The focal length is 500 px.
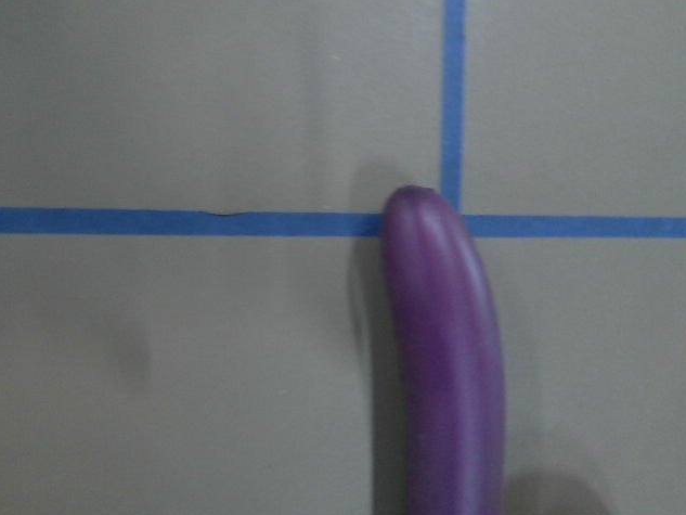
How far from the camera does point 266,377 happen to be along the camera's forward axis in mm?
212

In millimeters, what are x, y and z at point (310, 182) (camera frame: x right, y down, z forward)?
(-13, -31, 208)

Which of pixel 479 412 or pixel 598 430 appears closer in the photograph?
pixel 479 412

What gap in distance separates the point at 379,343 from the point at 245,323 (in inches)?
2.29

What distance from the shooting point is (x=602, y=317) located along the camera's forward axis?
0.235m

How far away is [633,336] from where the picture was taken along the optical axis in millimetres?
239

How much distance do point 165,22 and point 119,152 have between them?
0.175 feet

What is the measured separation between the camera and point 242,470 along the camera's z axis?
0.214m

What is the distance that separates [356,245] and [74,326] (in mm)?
118

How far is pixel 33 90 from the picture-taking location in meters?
0.190

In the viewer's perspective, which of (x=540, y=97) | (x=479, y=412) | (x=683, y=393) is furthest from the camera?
(x=683, y=393)

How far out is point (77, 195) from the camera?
0.641 feet

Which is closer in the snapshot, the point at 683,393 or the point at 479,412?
the point at 479,412

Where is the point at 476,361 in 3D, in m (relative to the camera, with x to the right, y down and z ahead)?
(0.050, 0.039, 0.189)

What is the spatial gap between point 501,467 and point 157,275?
0.518 feet

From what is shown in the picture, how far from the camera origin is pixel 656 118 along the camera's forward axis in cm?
23.1

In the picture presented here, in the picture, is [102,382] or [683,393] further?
[683,393]

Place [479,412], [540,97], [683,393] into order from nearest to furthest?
1. [479,412]
2. [540,97]
3. [683,393]

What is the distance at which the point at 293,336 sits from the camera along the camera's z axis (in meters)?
0.213

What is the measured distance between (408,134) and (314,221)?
0.177 feet

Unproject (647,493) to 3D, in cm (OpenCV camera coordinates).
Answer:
(15.1, 11.8, 24.8)

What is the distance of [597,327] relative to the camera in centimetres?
23.5

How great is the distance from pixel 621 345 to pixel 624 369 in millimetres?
12
